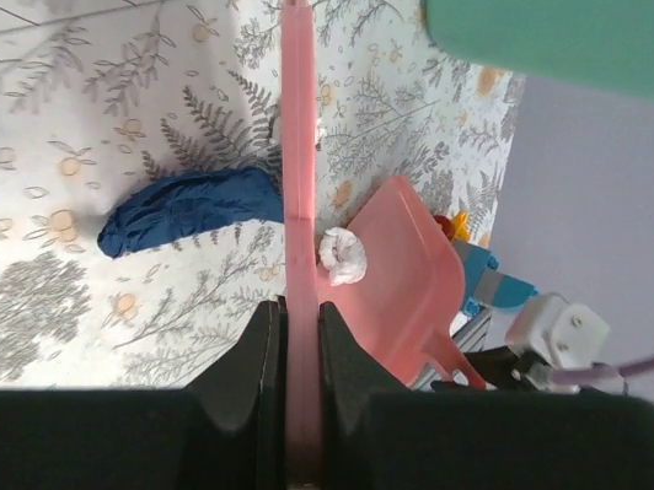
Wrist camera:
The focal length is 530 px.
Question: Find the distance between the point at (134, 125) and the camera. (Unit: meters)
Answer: 0.239 m

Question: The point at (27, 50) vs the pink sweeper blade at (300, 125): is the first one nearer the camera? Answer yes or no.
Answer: no

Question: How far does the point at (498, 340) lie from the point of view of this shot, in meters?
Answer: 0.849 m

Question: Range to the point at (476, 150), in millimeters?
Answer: 568 mm

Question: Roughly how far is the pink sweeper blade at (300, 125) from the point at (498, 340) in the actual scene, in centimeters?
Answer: 77.0 cm

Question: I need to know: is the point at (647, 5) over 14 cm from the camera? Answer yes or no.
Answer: yes

